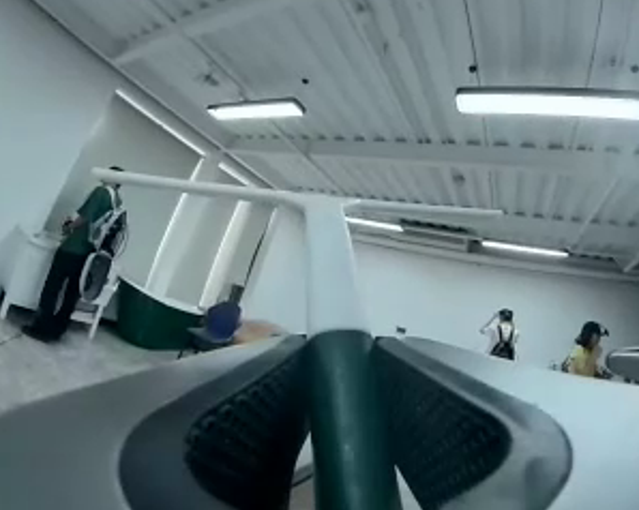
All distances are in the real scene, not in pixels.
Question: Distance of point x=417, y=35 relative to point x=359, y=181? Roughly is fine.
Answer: 2.9m

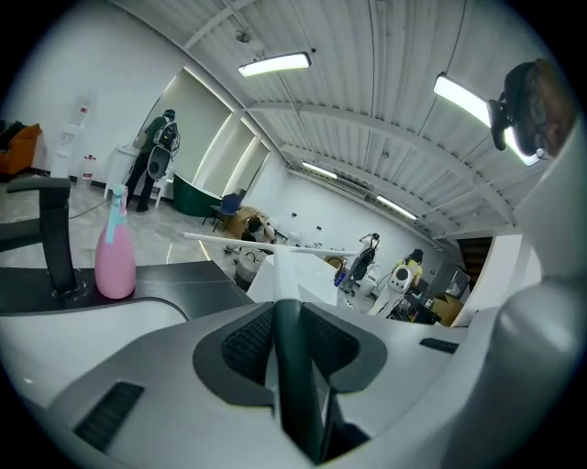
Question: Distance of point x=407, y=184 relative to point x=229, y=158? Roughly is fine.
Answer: 4.4m

